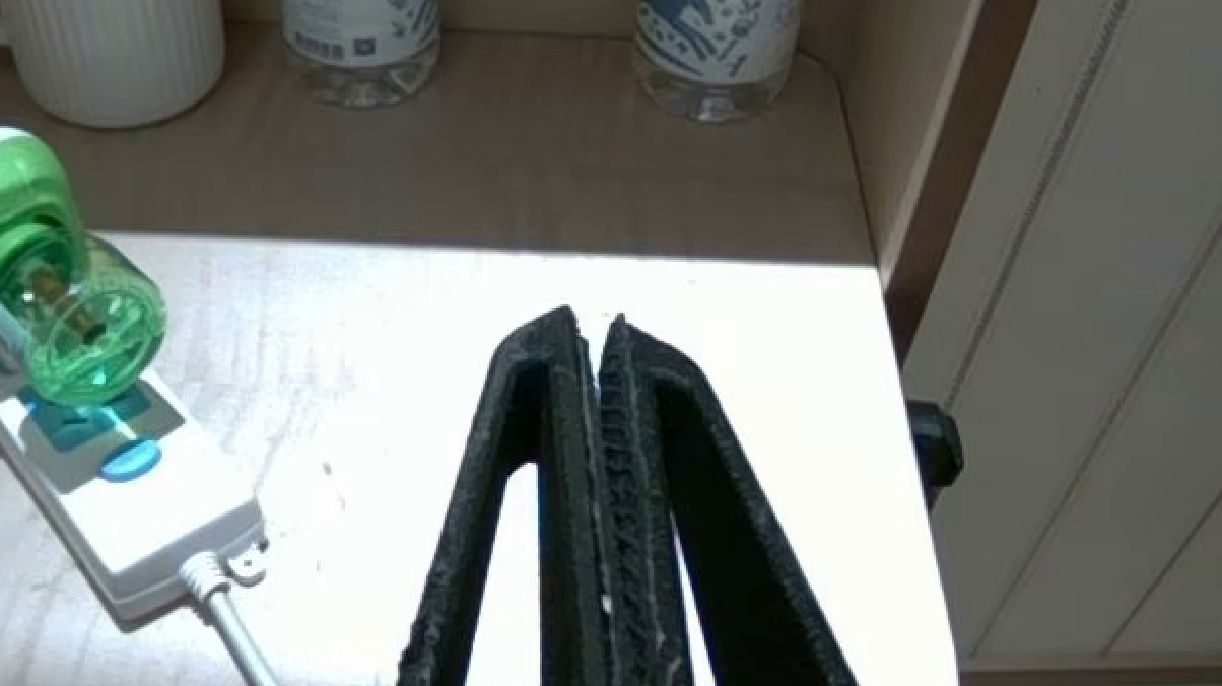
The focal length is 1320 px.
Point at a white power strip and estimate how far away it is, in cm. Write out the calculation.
Position in the image: (145, 496)
Endpoints: (19, 474), (158, 378)
Apparent size = √((158 - 19)² + (474 - 378)²) = 169 px
Actual size ≈ 5.5 cm
Depth = focal length · actual size / apparent size = 1320 · 5.5 / 169 = 43.0 cm
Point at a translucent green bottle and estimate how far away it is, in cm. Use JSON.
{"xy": [19, 272], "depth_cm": 40.7}
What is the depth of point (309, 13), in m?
0.572
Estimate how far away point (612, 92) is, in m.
0.601
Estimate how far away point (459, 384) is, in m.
0.490
